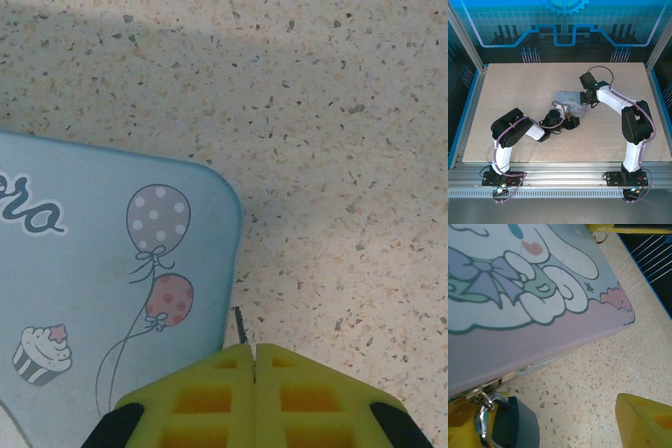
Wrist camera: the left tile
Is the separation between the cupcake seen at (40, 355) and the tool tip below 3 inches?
yes
